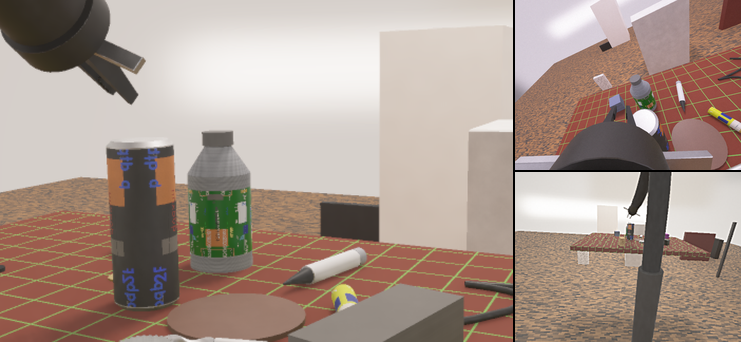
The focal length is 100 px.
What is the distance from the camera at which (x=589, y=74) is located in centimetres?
250.8

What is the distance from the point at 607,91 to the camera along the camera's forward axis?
0.491 meters

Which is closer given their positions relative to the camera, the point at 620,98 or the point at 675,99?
the point at 675,99

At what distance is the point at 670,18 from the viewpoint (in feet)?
3.515

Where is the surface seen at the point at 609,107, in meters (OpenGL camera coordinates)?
(-0.078, -0.092, -0.418)

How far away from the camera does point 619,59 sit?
2414 mm

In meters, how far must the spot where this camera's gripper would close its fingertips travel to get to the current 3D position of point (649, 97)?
0.140

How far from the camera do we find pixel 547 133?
1621mm

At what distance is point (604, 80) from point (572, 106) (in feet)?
2.671

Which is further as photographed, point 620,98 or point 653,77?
point 653,77

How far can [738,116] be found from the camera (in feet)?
0.759

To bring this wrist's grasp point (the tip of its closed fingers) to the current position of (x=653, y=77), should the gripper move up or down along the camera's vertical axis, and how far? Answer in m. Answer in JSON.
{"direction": "up", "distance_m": 0.071}

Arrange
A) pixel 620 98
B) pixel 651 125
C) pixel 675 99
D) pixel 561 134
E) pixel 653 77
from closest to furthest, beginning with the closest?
1. pixel 651 125
2. pixel 675 99
3. pixel 620 98
4. pixel 653 77
5. pixel 561 134

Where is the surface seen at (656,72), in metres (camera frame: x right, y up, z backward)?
(0.449, 0.188, -1.550)

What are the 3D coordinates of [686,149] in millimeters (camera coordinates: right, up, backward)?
(132, -144, -225)

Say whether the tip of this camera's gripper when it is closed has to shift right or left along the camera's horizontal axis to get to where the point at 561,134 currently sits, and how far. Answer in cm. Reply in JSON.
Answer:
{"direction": "left", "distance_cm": 97.4}

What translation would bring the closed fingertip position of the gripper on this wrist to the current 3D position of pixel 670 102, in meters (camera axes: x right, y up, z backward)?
(0.149, -0.017, -0.159)

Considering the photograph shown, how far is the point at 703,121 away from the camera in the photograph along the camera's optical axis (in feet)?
0.819

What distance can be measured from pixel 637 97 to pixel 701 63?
0.298 m

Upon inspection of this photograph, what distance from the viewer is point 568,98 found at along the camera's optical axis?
6.926ft

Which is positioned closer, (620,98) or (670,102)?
(670,102)

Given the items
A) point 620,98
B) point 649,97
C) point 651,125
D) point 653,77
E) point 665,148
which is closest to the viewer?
point 651,125

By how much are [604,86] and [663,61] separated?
3.358ft

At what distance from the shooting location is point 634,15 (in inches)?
48.51

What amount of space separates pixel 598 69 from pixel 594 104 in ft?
7.218

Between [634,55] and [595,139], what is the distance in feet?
7.536

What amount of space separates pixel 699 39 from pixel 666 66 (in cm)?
85.8
